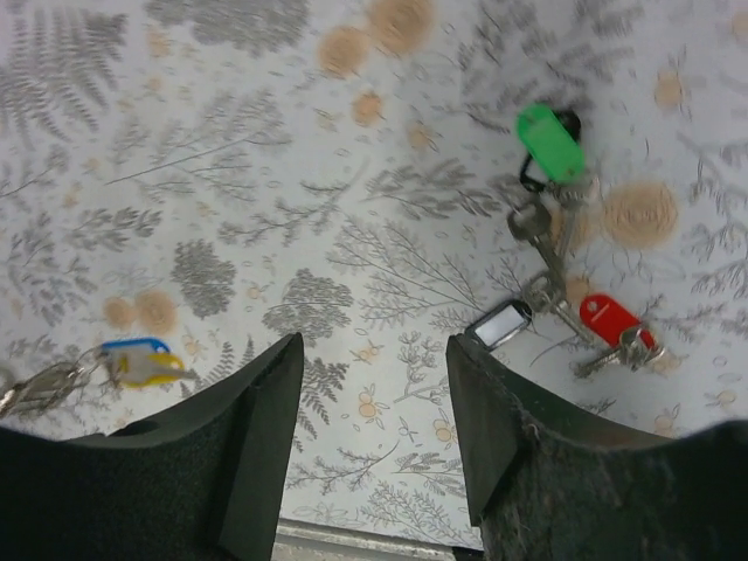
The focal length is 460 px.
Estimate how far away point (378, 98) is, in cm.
28.8
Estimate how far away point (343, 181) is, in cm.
30.6
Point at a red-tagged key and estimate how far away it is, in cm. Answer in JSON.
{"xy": [601, 312], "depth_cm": 27.6}
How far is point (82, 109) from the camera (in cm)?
35.5
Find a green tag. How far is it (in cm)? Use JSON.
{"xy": [552, 146], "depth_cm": 25.9}
